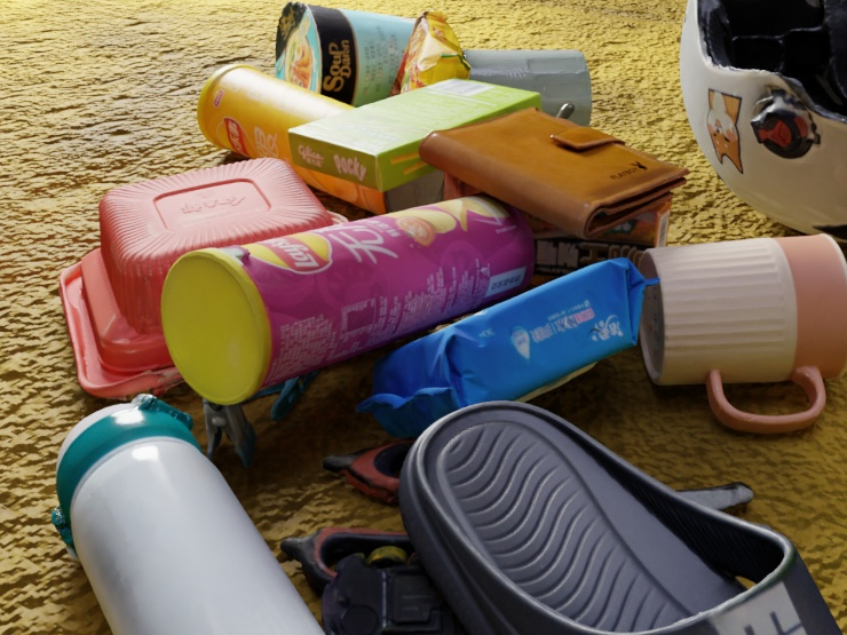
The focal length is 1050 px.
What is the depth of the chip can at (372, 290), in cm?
55.5
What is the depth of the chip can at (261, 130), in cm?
80.1
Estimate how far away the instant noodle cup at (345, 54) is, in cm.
92.5
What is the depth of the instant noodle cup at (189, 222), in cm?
63.2
